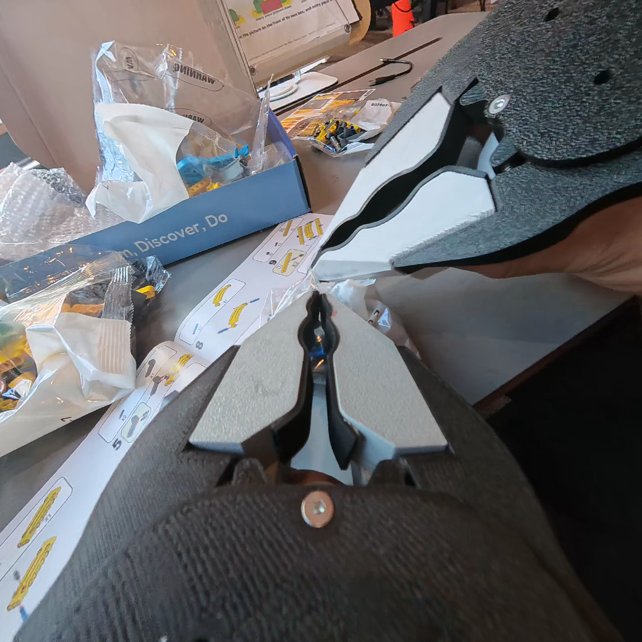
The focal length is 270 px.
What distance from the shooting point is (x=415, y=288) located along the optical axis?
198mm

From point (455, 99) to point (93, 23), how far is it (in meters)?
0.520

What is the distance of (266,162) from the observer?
245mm

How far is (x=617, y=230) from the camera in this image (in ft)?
0.315

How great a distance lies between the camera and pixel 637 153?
6.7 centimetres

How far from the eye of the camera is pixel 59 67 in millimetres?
361

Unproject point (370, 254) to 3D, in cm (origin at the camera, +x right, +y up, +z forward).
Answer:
(2.3, 3.0, 12.4)

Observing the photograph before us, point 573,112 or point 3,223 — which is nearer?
point 573,112

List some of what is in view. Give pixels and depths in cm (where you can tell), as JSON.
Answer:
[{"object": "blue cardboard box", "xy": [208, 222], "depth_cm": 26.4}, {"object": "open instruction booklet", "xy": [222, 312], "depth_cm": 21.4}, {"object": "small clear plastic bag", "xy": [350, 295]}]

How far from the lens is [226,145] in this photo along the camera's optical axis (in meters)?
0.315

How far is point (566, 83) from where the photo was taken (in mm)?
76

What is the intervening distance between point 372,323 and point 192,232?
0.714ft

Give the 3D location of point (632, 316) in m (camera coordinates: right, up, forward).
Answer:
(0.228, 0.003, 0.197)

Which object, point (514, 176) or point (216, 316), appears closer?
point (514, 176)

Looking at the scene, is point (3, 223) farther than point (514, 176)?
Yes

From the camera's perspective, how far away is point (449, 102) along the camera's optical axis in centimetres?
10.6

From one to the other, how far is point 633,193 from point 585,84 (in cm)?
3.2

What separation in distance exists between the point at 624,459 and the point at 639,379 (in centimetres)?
6.4
